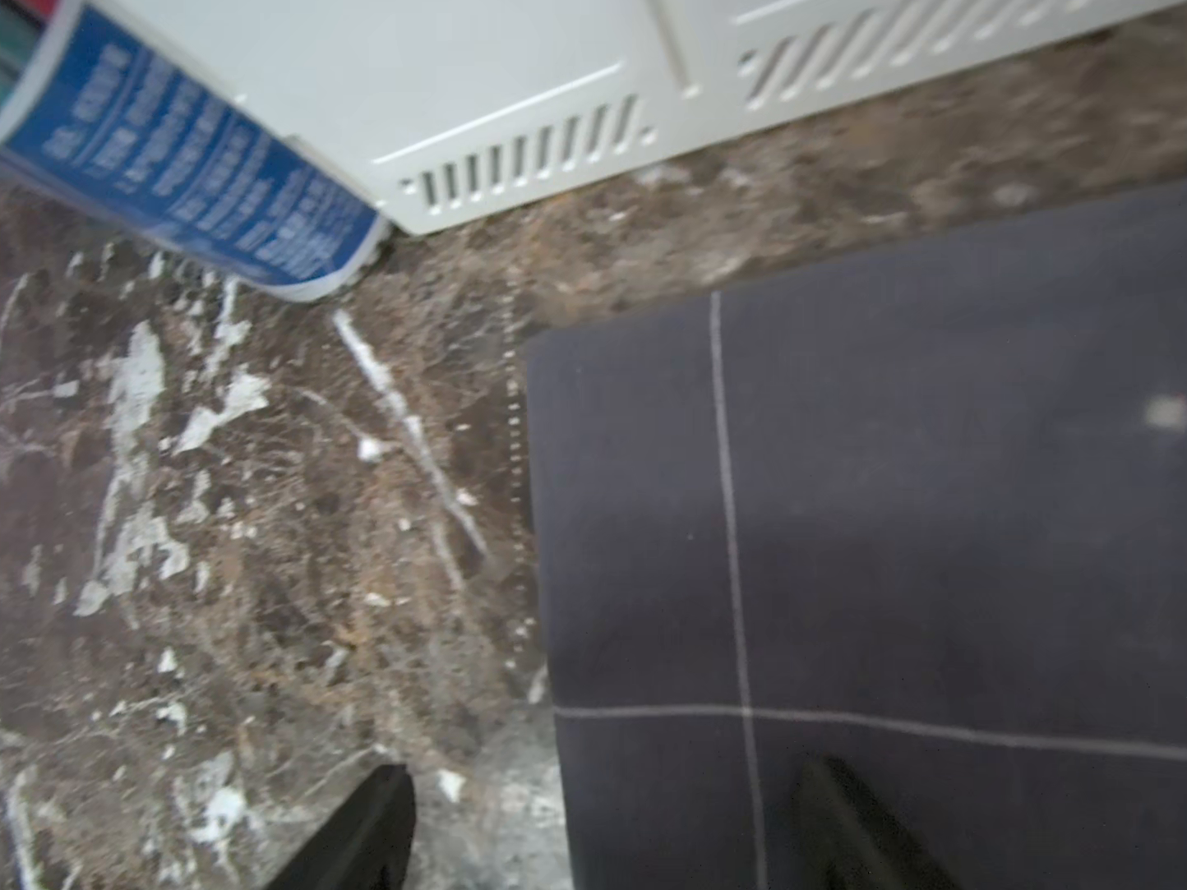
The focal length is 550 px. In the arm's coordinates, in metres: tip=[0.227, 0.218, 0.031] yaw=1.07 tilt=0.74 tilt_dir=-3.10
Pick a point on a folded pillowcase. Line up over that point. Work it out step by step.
Folded pillowcase: at (1013, 544)
Where the gripper would land: (644, 762)
Gap right in the picture ≈ 0.065 m
Gap up in the picture ≈ 0.040 m
Picture right, in the arm's axes = (cos(yaw), sin(yaw)) = (cos(1.07), sin(1.07)) = (0.480, 0.877)
Picture up, in the arm's axes = (-sin(yaw), cos(yaw)) = (-0.877, 0.480)
Move = gap right × picture right + gap up × picture up = 0.065 × (0.480, 0.877) + 0.040 × (-0.877, 0.480) = (-0.004, 0.076) m
Target = tip + move = (0.227, 0.218) + (-0.004, 0.076) = (0.223, 0.294) m
Length of the move = √((-0.004)² + 0.076²) = 0.076 m
Already lined up (within 0.02 m)? 0.076 ≥ 0.02, so no
